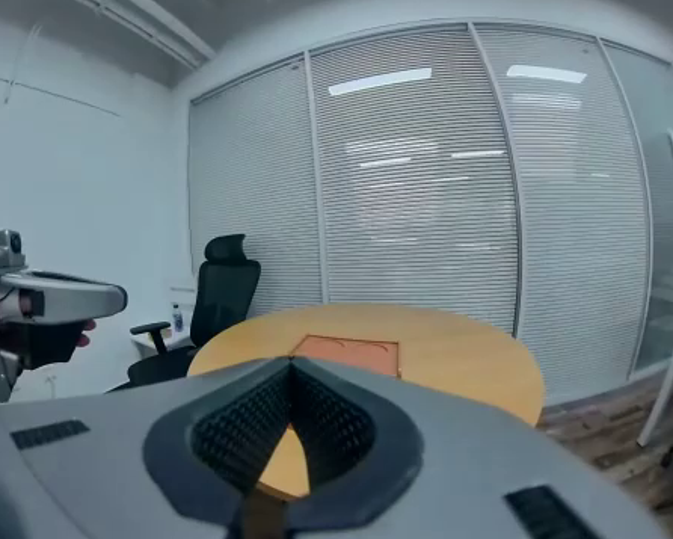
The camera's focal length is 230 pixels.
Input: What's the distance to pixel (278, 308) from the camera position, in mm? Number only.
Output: 1455
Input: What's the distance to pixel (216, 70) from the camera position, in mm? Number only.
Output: 1297
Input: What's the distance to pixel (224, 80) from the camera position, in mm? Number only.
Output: 1270
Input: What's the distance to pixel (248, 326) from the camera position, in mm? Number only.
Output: 855
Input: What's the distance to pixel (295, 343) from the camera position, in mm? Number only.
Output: 718
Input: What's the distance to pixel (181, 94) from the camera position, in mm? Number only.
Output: 1399
